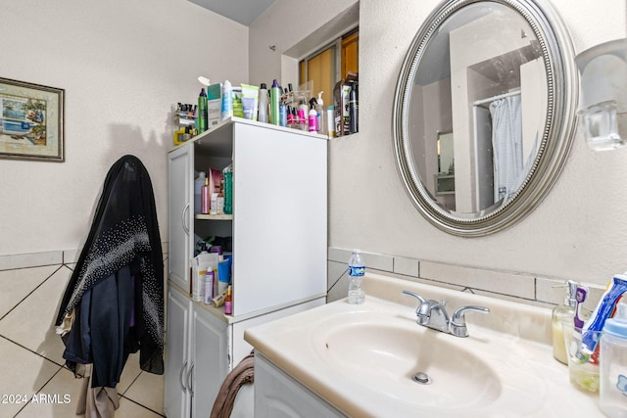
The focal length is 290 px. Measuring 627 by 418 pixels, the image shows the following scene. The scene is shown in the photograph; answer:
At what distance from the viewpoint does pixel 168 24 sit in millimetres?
1613

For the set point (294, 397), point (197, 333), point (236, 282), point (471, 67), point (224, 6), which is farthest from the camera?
point (224, 6)

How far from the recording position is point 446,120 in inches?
35.6

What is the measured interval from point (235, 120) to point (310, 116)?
0.37 m

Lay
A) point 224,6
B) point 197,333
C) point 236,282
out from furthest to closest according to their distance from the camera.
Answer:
point 224,6, point 197,333, point 236,282

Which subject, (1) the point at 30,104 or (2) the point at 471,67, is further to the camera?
(1) the point at 30,104

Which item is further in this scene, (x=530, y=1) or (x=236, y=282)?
(x=236, y=282)

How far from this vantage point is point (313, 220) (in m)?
1.24

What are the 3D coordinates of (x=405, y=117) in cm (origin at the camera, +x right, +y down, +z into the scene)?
(31, -31, 100)

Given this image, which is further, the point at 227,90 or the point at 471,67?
the point at 227,90

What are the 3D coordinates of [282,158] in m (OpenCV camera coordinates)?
(-0.12, -0.20, 1.13)

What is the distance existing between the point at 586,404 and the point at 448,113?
29.5 inches

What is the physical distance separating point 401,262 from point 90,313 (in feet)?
4.01

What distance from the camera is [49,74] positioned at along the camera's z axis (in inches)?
51.4

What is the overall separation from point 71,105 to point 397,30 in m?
1.46

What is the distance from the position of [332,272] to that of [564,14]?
3.53 ft

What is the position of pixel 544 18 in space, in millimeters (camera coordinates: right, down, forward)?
(564, -467, 715)

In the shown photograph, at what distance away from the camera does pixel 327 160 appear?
131 cm

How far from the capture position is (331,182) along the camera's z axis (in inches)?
51.0

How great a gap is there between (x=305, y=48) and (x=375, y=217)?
3.33 ft

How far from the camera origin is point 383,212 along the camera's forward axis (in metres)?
1.08

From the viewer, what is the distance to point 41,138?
128 cm

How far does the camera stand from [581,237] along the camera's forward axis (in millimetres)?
671
